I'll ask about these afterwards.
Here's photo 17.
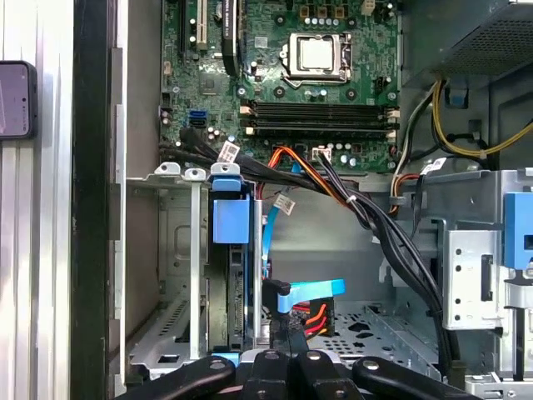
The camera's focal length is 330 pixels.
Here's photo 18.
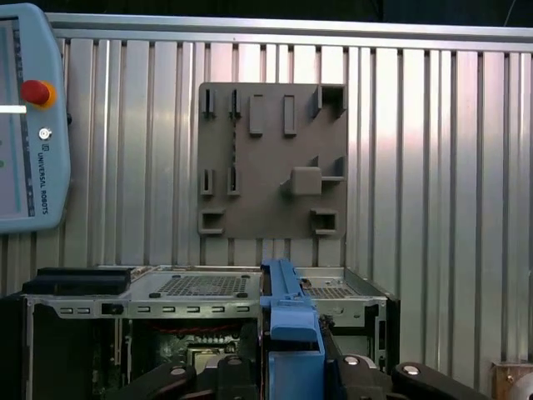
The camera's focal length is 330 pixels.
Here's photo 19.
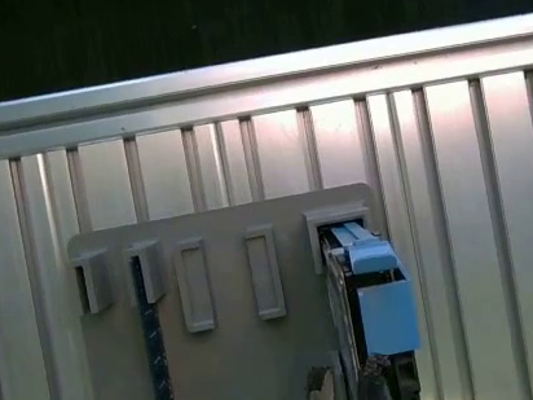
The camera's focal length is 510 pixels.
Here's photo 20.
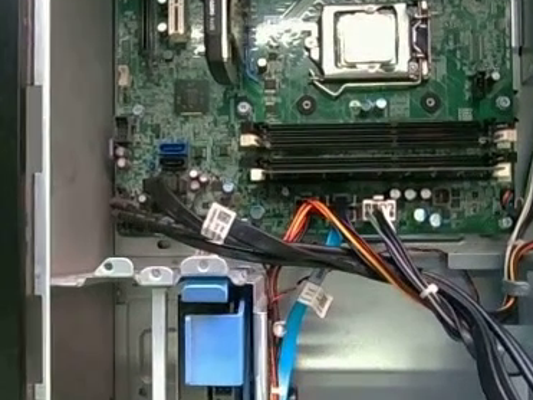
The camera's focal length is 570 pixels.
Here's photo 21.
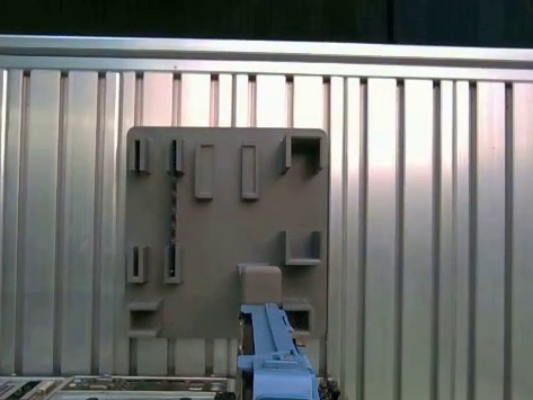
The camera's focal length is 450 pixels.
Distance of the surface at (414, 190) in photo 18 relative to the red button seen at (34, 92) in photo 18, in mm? ~516 millimeters
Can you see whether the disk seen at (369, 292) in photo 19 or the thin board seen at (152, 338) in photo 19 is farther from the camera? the thin board
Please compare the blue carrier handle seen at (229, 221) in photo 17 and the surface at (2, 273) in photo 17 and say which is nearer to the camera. the blue carrier handle seen at (229, 221) in photo 17
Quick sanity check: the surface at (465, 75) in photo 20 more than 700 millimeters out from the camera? no
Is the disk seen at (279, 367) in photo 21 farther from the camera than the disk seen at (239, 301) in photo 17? no
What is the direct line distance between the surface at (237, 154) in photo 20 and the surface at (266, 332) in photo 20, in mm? ~157 millimeters
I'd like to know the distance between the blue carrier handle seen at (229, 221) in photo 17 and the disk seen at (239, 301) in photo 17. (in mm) ~50 millimeters
